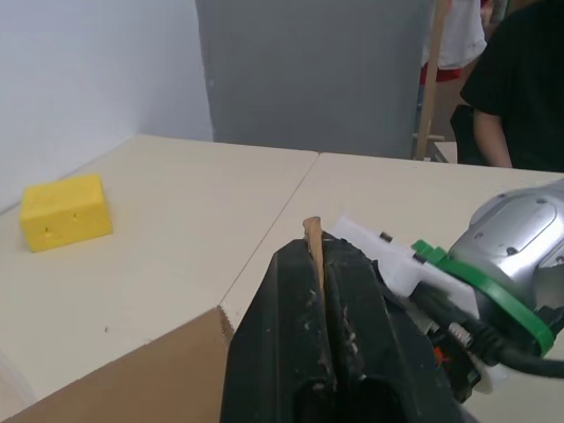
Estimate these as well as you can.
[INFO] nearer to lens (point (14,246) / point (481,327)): Point (481,327)
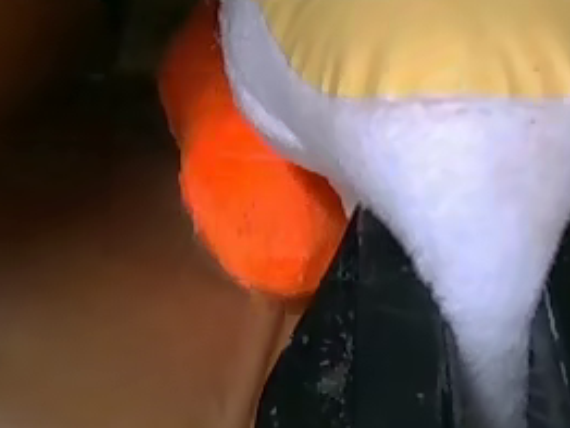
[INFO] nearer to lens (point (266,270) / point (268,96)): Point (268,96)
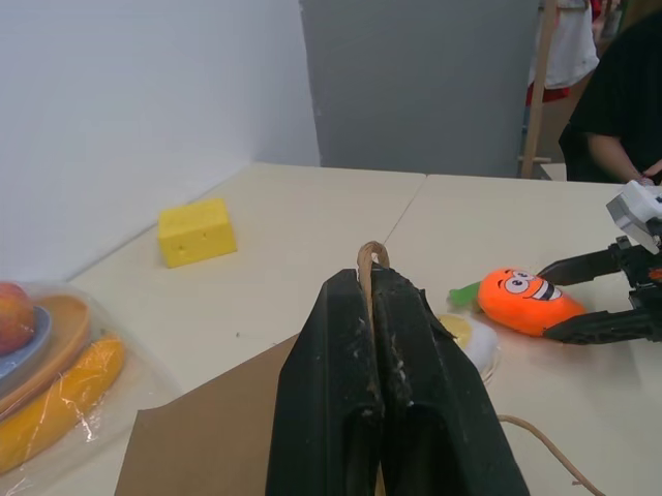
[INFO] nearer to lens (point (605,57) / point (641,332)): Point (641,332)
